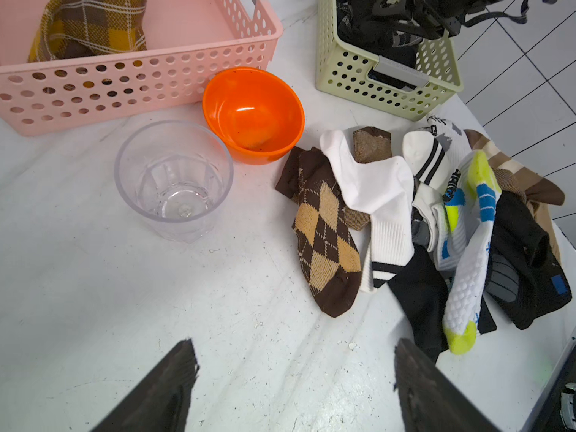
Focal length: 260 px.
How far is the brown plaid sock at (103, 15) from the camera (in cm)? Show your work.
Actual size ≈ 9.3 cm
Endpoints: (40, 22), (144, 11)
Apparent size = √((144 − 40)² + (22 − 11)²) = 105 px
Distance = focal length × actual size ÷ apparent size = 260 × 9.3 ÷ 105 = 23.0 cm
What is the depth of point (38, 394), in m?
0.191
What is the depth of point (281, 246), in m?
0.288
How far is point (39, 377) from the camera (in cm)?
19.4
